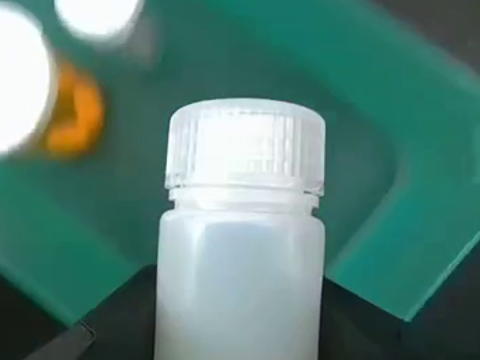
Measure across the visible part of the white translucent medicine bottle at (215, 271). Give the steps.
Real span ≈ 3.0 cm
Opposite edges: (158, 269), (322, 277)
Span in pixels = √((322 − 158)² + (277 − 269)²) = 164 px
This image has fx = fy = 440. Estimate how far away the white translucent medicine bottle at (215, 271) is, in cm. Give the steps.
Depth = focal length × real span ÷ span in pixels = 440 × 3.0 ÷ 164 = 8.0 cm
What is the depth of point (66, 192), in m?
0.197
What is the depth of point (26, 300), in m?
0.204
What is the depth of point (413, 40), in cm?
17.5
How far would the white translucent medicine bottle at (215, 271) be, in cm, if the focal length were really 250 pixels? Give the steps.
Depth = focal length × real span ÷ span in pixels = 250 × 3.0 ÷ 164 = 4.6 cm
